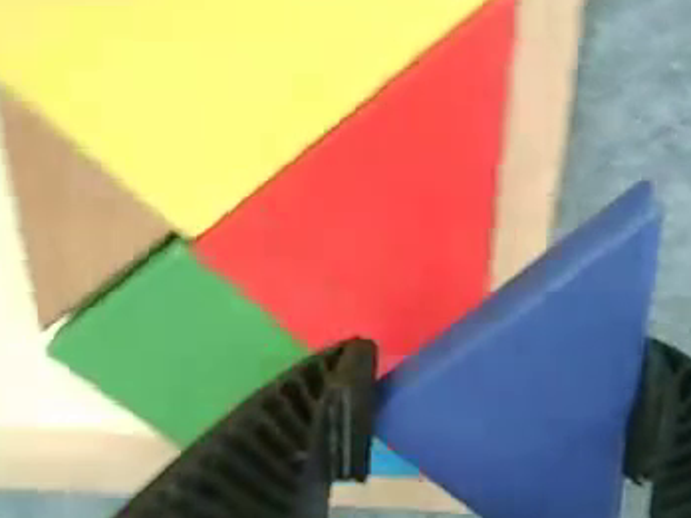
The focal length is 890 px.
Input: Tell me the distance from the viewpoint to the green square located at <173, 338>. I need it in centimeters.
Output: 16.0 centimeters
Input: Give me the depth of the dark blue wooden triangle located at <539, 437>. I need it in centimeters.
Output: 11.7 centimeters
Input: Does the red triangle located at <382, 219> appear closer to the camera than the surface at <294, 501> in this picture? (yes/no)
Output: no
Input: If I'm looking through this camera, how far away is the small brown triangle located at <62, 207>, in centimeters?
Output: 14.8 centimeters
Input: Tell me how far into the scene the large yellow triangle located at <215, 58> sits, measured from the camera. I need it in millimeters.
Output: 131 millimeters
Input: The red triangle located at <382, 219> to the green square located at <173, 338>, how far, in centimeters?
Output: 4.3 centimeters
